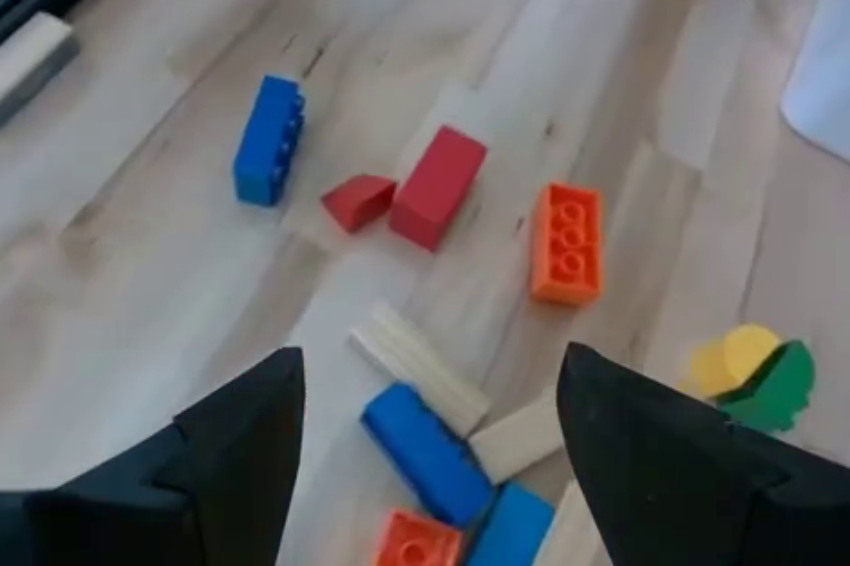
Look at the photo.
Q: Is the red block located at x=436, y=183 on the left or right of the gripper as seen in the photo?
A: The answer is right.
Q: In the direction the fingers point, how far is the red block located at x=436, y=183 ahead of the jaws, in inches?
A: Around 8.5 inches forward.
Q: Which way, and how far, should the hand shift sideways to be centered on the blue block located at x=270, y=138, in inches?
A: Roughly 2.6 inches to the left.
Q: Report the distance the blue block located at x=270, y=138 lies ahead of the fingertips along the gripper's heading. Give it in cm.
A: 21.7 centimetres in the pointing direction.
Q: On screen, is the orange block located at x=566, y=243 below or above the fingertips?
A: The orange block located at x=566, y=243 appears above the fingertips in the shot.
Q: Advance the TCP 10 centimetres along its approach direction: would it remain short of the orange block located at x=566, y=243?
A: Yes.
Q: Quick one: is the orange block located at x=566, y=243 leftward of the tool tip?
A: No.
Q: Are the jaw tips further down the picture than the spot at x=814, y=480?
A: No.
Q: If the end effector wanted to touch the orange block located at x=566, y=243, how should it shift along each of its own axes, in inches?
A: Move the gripper 3.8 inches to the right, 1.6 inches down and 8.7 inches forward.
